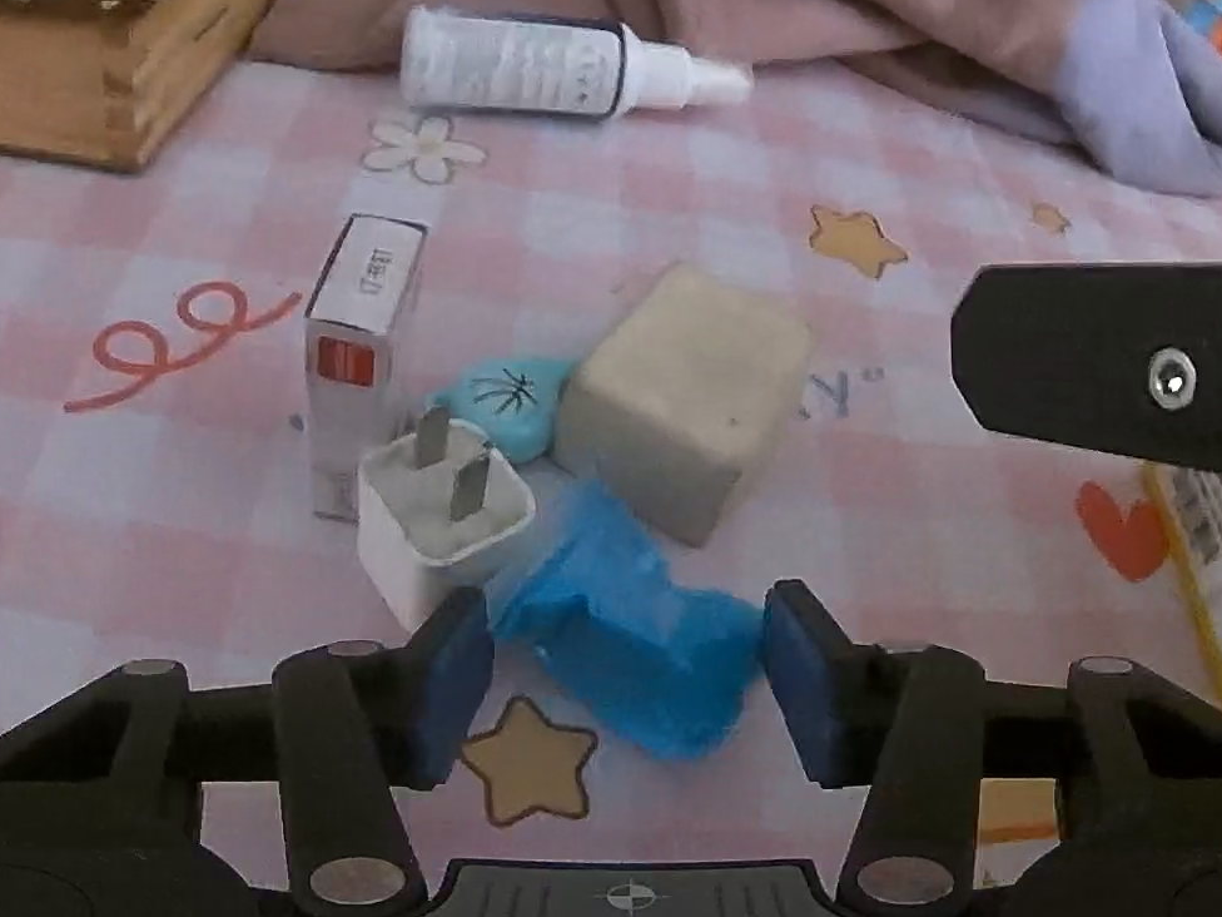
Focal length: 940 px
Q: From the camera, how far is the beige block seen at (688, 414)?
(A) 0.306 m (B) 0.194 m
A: (B) 0.194 m
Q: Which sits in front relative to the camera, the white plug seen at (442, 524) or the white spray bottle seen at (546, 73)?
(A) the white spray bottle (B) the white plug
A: (B) the white plug
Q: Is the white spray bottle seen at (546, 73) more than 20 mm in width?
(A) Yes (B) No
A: (A) Yes
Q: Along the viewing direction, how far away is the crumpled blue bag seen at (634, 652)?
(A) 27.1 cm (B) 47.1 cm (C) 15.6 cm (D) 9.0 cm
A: (C) 15.6 cm
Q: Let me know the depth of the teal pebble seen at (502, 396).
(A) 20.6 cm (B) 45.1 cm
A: (A) 20.6 cm
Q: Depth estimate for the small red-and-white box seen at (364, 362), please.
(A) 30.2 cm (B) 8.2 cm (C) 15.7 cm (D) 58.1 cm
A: (C) 15.7 cm
